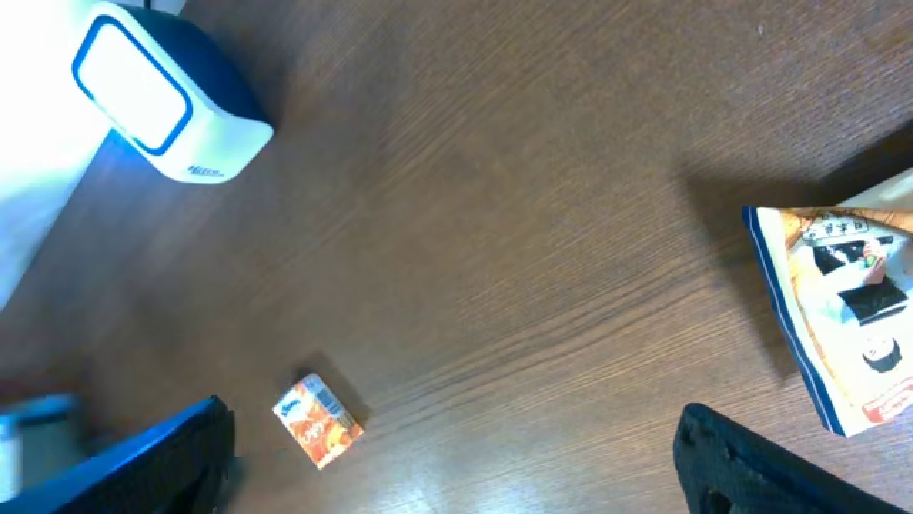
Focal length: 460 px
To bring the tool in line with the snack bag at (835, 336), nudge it right.
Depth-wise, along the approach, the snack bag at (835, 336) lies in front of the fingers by 4.4 inches.
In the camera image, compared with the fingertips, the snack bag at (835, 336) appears higher.
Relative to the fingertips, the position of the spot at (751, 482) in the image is lower.
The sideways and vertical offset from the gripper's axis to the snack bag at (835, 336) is 7.1 inches right and 2.1 inches down.
